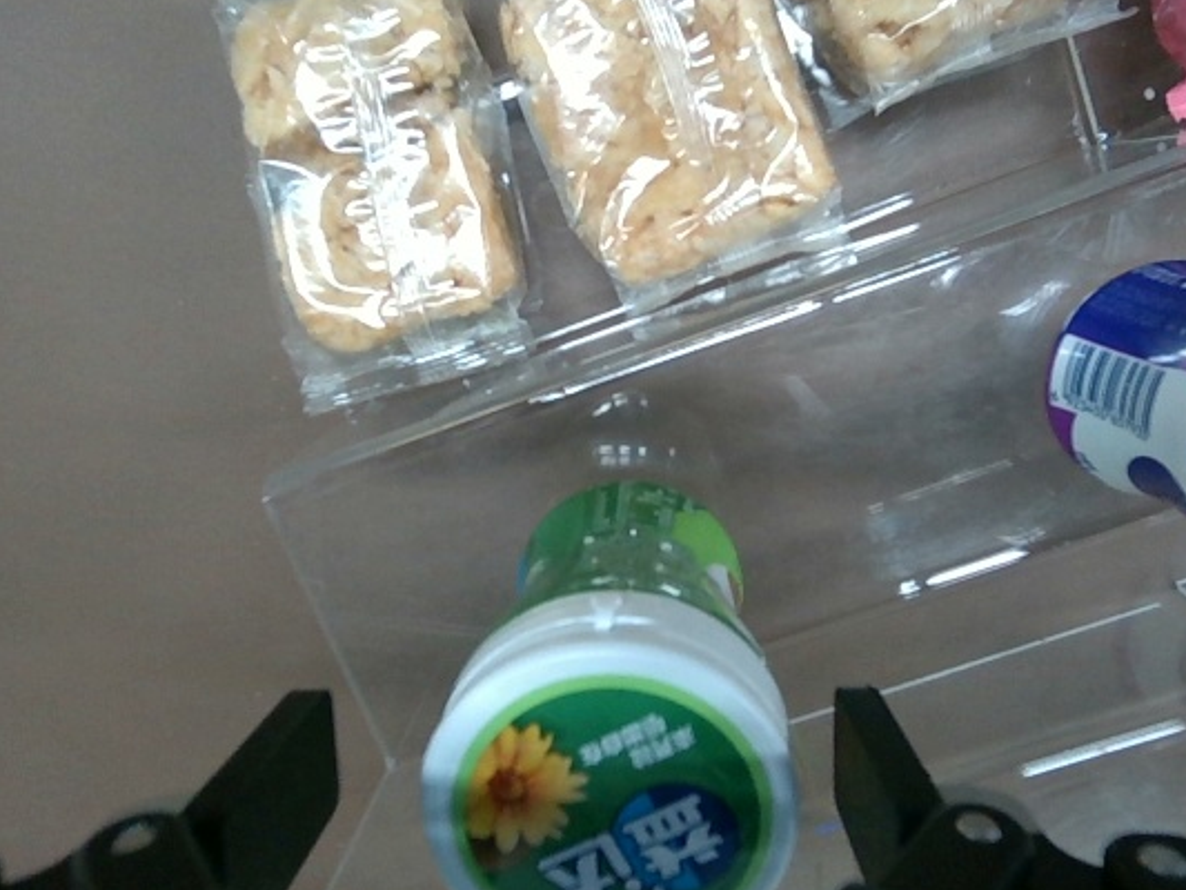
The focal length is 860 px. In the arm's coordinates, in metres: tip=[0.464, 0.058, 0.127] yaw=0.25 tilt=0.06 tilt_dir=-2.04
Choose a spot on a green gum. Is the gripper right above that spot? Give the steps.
Green gum: pixel (608, 753)
Going straight down, the gripper lands at: (592, 698)
Error right in the image ~ 0.007 m
Error up in the image ~ 0.011 m (measured parallel to the ground, though from here the point appears below the landing spot)
Image right, in the arm's axes = (cos(yaw), sin(yaw)) = (cos(0.25), sin(0.25)) = (0.969, 0.247)
Image up, in the arm's axes = (-sin(yaw), cos(yaw)) = (-0.247, 0.969)
Move = error right * image right + error up * image up = 0.007 * (0.969, 0.247) + 0.011 * (-0.247, 0.969) = (0.004, 0.012) m
Target = tip + move = (0.464, 0.058) + (0.004, 0.012) = (0.468, 0.070) m
Distance to move = sqrt(0.004**2 + 0.012**2) = 0.013 m
Lined up (within 0.02 m)? 0.013 < 0.02, so yes
